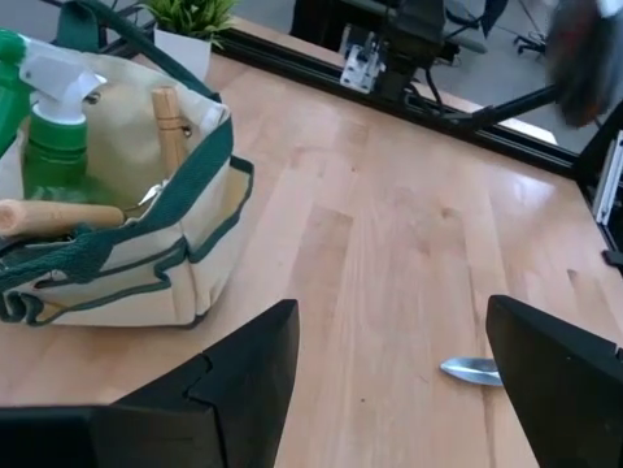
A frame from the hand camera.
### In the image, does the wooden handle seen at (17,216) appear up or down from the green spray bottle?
down

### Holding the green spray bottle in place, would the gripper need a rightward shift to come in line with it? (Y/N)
N

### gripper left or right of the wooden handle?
right

